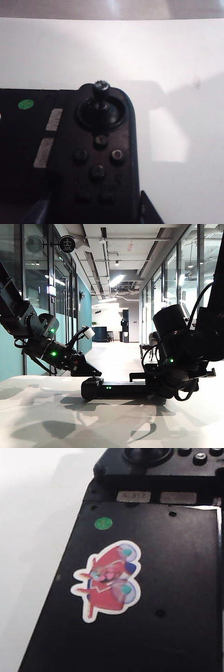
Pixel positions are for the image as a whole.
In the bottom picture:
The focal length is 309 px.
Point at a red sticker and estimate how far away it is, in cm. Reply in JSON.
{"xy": [106, 581], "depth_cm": 15.2}
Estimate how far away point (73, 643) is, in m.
0.130
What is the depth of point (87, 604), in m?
0.143
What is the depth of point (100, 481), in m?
0.196
